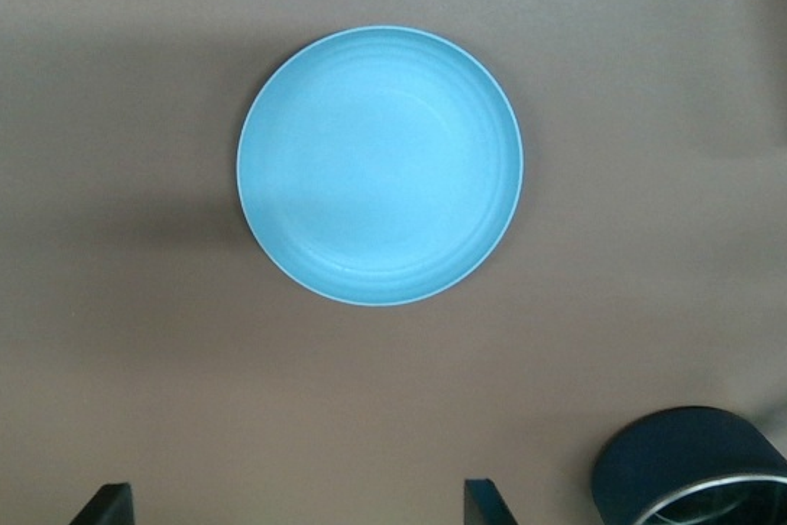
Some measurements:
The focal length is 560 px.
<question>Is the light blue plate at 381,158 within a radius of 0.6 m around the gripper fingertips? Return a boolean.</question>
<answer>true</answer>
